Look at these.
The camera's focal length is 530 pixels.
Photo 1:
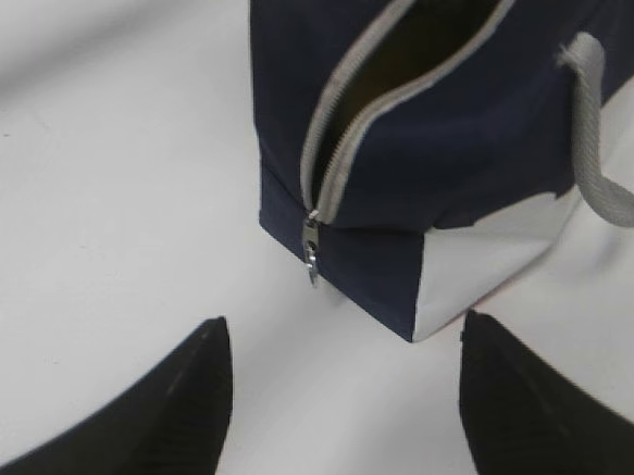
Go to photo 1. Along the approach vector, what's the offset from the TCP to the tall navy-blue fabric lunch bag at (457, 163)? 3.5 inches.
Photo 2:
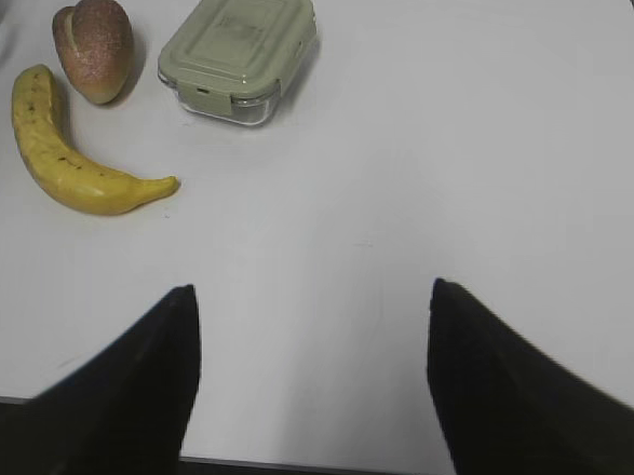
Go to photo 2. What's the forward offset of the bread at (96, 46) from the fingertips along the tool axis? 14.3 inches.
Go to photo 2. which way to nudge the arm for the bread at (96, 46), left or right Left.
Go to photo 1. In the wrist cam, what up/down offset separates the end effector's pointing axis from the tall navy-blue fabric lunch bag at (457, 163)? Up: 0.7 inches.
